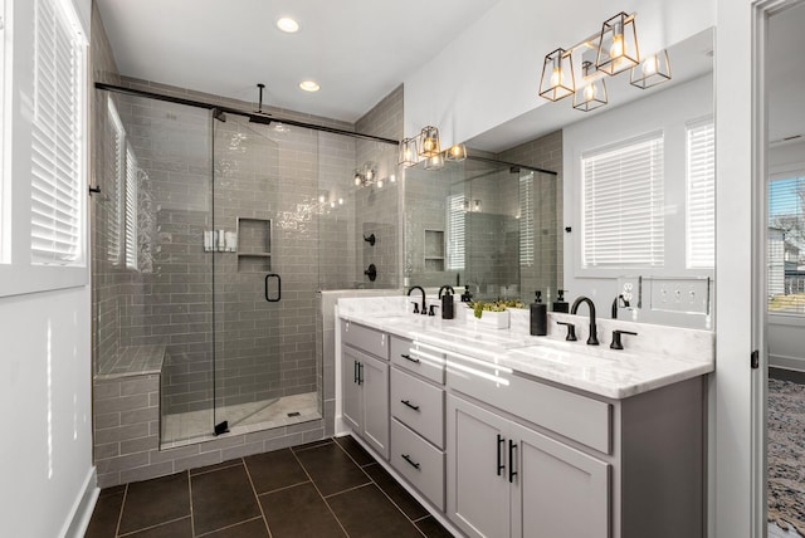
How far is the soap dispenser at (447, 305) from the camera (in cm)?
280.1
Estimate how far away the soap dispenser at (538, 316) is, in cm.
207.2
